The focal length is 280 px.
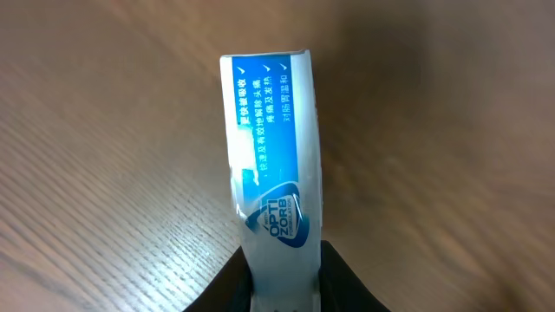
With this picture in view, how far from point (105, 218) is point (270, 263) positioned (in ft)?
0.595

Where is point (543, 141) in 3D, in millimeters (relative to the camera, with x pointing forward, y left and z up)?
(217, -205, 12)

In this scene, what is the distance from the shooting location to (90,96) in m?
0.208

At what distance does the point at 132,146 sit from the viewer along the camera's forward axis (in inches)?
8.18

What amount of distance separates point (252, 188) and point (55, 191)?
20.7 cm

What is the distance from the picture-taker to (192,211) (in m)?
0.208

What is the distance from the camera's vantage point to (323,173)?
0.693ft

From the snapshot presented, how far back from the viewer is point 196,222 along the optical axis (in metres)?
0.207

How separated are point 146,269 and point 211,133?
0.110m

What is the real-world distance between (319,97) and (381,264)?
134 millimetres

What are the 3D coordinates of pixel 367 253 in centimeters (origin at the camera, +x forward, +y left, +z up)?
(21.1, -6.5, -7.3)

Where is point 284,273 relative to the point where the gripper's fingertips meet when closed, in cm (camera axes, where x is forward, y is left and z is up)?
(-1.9, -0.2, 0.2)

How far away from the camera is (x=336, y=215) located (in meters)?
0.211

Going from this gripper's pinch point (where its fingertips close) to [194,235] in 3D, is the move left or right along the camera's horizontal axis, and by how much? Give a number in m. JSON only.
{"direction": "left", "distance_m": 0.062}

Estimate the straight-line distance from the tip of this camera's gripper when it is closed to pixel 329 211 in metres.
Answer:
0.122

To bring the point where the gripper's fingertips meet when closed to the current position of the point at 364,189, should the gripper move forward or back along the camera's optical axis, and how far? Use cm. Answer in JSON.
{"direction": "forward", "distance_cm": 11.7}

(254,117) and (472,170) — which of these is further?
(472,170)

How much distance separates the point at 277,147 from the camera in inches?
2.77

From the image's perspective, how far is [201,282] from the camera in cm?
6.8

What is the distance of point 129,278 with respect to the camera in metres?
0.205

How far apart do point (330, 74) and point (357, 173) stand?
78mm

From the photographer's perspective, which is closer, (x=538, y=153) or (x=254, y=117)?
(x=254, y=117)

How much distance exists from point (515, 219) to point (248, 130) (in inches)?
9.63

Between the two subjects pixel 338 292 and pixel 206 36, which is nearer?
pixel 338 292

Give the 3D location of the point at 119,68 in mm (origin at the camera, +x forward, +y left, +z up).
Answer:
(209, 120, 66)
